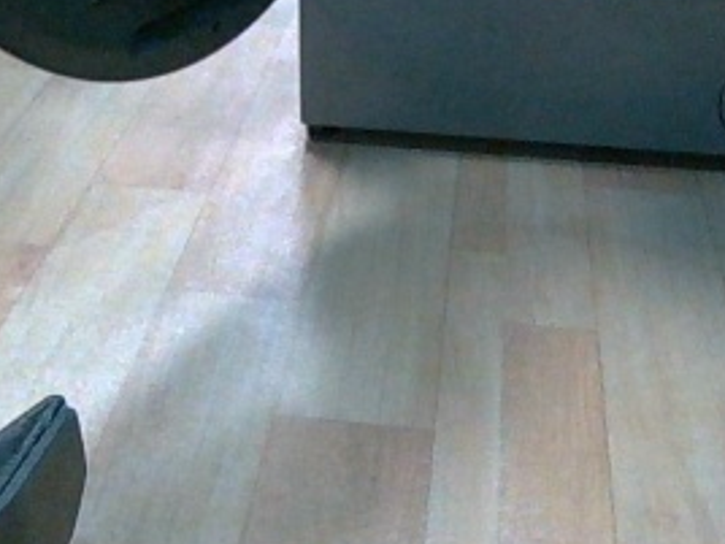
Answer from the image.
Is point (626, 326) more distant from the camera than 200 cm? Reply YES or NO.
NO
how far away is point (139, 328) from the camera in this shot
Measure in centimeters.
95.9 cm
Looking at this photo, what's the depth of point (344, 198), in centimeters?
114.0 cm
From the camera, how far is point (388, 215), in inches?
43.8 in
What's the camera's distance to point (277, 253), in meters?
1.056 m
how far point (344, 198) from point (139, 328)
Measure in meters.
0.283 m
